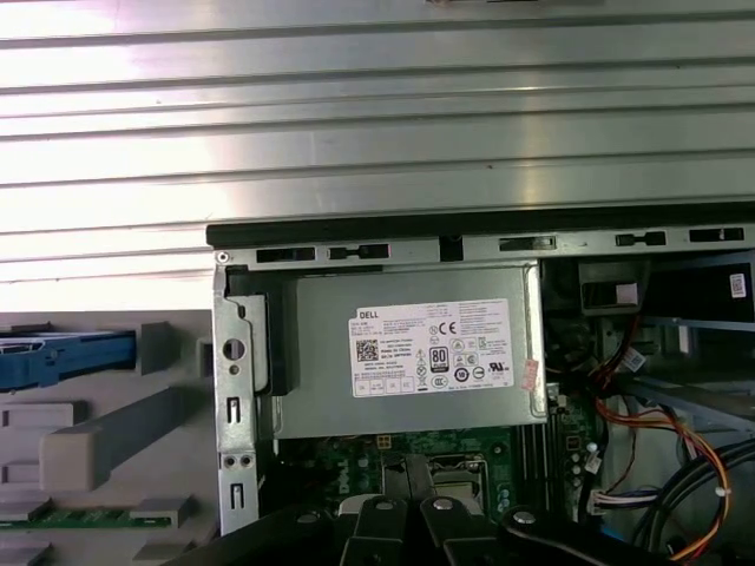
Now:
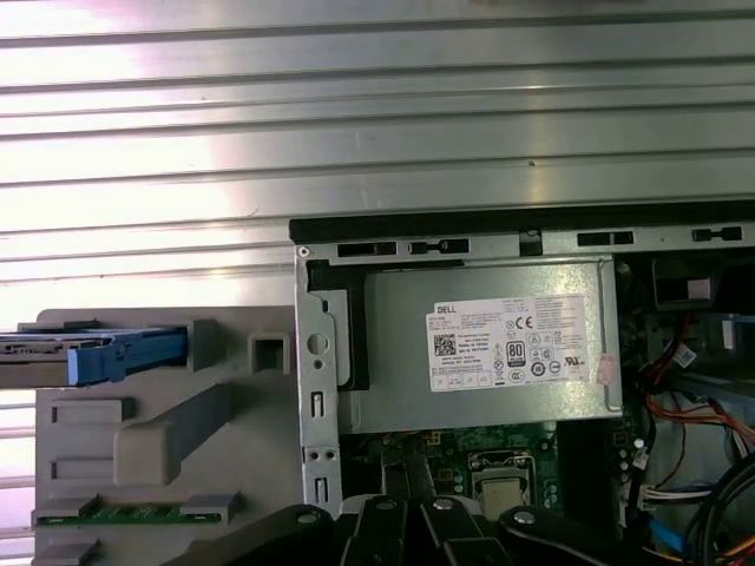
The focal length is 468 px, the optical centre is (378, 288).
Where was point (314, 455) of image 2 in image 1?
[230, 461]
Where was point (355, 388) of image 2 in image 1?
[275, 394]
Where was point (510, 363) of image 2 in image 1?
[433, 369]
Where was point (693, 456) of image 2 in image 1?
[646, 460]
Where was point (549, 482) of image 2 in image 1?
[502, 487]
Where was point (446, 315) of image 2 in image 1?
[369, 320]
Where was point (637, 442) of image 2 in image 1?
[590, 446]
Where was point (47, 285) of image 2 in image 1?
[1, 289]
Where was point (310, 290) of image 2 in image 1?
[228, 296]
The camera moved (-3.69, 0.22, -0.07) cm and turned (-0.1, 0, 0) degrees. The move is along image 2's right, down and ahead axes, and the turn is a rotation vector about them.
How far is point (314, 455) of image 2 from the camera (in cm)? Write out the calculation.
Match in image 1: (230, 461)
Lens distortion: small
Corrected for the turn = (230, 461) rotated by (0.1, 0, 0) degrees = (230, 460)
Parallax in x = 230 - 314 = -84 px
Pixels from centre = 230 - 378 = -148 px
Depth = (focal length × move right - pixels from centre × move ahead) / parallax = (468 × (-3.69) - (-148) × (-0.07)) / (-84) = (-1726.92 - 10.36) / (-84) = -1737.28 / (-84) = 20.7 cm
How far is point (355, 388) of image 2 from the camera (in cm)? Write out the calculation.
Match in image 1: (275, 394)
Lens distortion: small
Corrected for the turn = (275, 394) rotated by (0.1, 0, 0) degrees = (275, 393)
Parallax in x = 275 - 355 = -80 px
Pixels from centre = 275 - 378 = -103 px
Depth = (focal length × move right - pixels from centre × move ahead) / parallax = (468 × (-3.69) - (-103) × (-0.07)) / (-80) = (-1726.92 - 7.21) / (-80) = -1734.13 / (-80) = 21.7 cm
